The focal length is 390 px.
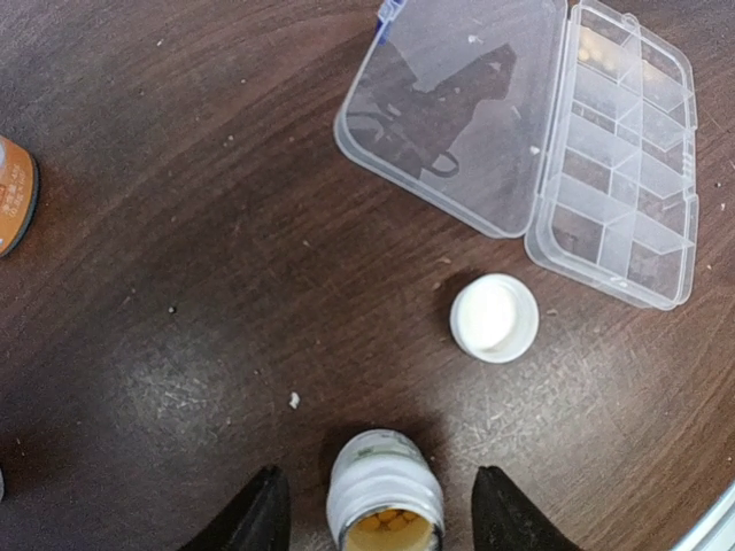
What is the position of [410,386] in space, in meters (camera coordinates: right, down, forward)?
(0.010, 0.031, 0.119)

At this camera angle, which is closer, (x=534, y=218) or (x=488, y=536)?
(x=488, y=536)

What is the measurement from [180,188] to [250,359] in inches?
2.59

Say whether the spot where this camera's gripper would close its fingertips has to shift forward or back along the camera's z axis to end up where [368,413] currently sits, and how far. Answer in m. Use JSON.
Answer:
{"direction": "forward", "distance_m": 0.024}

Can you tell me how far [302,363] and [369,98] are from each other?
95 millimetres

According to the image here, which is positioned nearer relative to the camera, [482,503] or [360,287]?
[482,503]

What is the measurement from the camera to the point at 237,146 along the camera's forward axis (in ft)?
0.41

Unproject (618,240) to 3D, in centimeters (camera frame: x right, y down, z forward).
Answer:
(8.1, -1.6, 11.3)

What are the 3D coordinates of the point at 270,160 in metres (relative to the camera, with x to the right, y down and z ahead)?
(-0.037, -0.044, 0.125)

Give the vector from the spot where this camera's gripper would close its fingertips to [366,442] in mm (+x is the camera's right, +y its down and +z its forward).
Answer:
(-4, -9, 10)

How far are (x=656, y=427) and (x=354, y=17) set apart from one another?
8.16 inches

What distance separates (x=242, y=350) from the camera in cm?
11.8

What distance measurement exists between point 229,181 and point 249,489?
9.8 centimetres

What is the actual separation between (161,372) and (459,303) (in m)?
0.10

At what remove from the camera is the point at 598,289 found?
125mm

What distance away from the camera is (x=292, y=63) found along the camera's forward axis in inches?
5.14

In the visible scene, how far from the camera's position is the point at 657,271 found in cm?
11.5

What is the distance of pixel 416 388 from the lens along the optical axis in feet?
0.39

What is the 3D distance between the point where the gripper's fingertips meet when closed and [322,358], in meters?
0.04

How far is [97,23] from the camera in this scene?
13.2 cm

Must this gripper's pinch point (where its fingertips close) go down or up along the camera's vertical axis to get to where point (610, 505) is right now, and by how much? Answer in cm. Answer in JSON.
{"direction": "down", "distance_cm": 3.2}

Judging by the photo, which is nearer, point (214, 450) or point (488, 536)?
point (488, 536)

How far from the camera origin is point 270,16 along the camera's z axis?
0.438 feet

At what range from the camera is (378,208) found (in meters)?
0.12

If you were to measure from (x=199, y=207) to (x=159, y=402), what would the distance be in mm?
69
